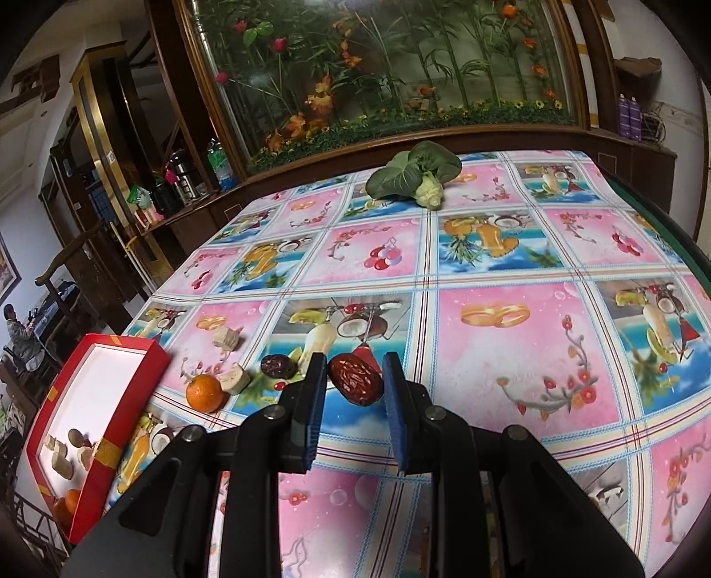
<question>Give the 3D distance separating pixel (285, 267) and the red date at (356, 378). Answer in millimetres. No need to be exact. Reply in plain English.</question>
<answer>It comes to 247 millimeters.</answer>
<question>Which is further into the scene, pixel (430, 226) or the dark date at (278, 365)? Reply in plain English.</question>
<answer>Pixel (430, 226) is more distant.</answer>
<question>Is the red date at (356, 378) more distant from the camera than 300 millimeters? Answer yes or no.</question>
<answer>no</answer>
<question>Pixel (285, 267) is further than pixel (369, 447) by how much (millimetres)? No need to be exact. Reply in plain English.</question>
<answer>I'd say 195 millimeters.</answer>
